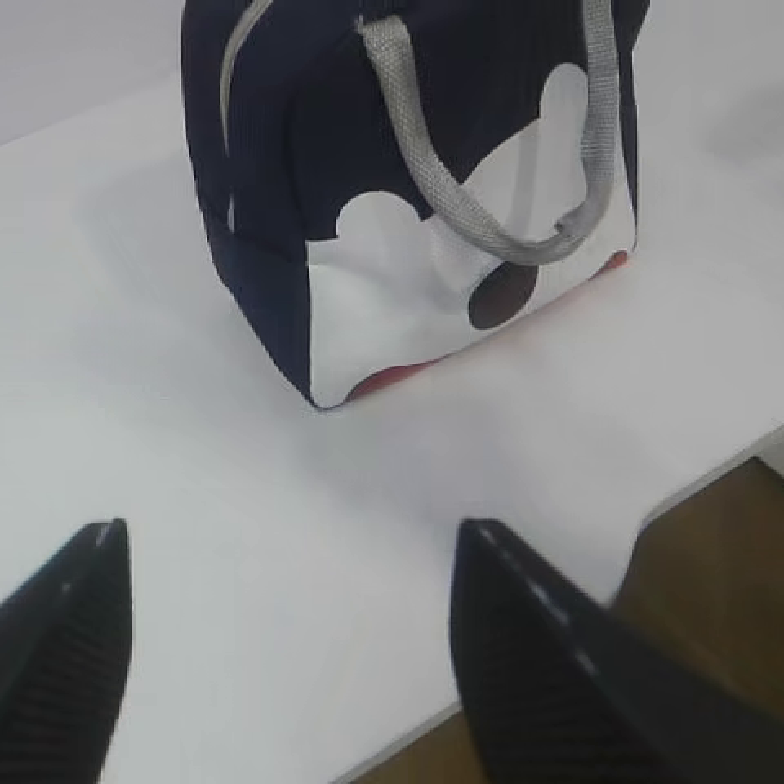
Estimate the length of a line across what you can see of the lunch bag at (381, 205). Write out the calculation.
True span ~ 24.6 cm
Edges: (200, 205), (637, 205)
Span in pixels = 637 - 200 = 437 px
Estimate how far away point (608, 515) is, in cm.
37.8
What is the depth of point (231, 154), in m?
0.38
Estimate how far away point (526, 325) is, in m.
0.46
